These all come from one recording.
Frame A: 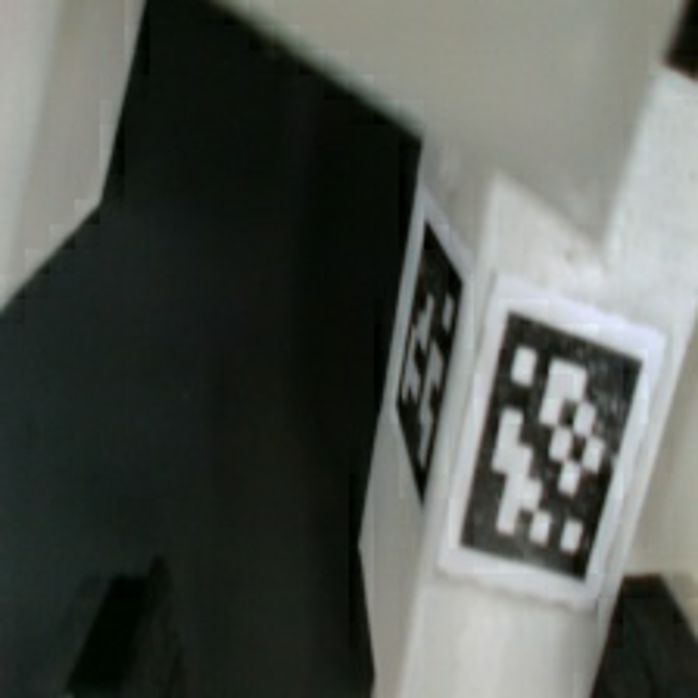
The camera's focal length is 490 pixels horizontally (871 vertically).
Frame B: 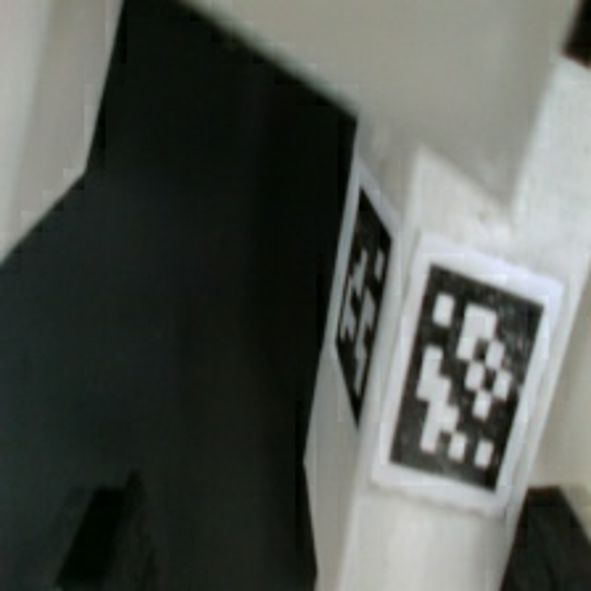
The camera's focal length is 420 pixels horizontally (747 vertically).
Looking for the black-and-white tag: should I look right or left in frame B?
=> right
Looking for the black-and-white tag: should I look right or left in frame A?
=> right
